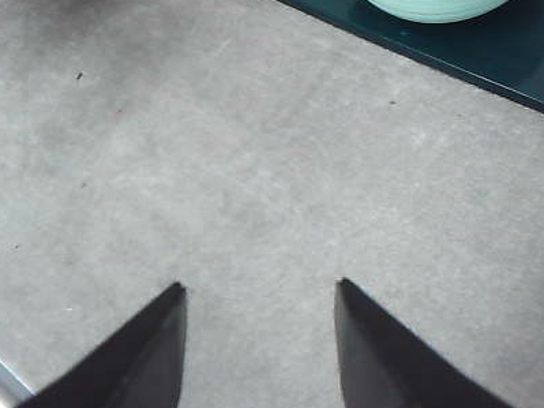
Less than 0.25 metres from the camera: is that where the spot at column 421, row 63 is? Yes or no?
no

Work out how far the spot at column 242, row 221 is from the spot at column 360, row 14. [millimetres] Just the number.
136

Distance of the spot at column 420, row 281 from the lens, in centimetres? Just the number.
29.1

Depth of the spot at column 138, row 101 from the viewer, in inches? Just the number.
14.4

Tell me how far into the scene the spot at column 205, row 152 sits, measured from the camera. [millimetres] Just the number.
341

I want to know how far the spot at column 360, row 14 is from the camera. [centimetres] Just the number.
34.4

